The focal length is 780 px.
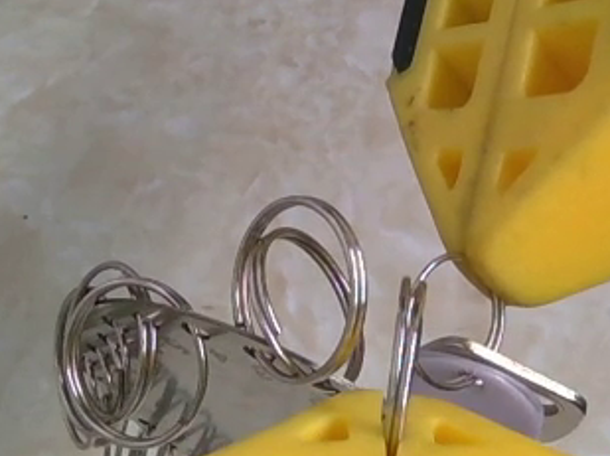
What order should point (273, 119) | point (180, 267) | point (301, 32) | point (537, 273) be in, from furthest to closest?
point (301, 32), point (273, 119), point (180, 267), point (537, 273)

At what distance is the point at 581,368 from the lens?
1.325 feet

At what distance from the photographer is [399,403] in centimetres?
8.7

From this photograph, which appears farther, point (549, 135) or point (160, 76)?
point (160, 76)

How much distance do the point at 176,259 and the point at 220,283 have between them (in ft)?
0.10

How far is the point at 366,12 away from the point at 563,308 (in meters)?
0.27

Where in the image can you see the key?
[518, 387]

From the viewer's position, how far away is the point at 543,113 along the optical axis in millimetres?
94

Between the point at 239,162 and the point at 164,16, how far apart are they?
0.502ft

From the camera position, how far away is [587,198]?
0.304 feet

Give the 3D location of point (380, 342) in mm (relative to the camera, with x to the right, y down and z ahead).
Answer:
(40, 60, 417)

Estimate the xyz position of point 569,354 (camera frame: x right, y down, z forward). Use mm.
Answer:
(141, 67, 409)

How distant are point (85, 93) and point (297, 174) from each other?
0.16 meters

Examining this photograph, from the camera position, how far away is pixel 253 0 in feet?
1.90

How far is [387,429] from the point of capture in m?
0.08

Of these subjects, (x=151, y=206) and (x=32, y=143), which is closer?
(x=151, y=206)

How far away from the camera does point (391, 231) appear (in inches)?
18.02

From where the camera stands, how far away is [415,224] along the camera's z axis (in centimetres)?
46.0
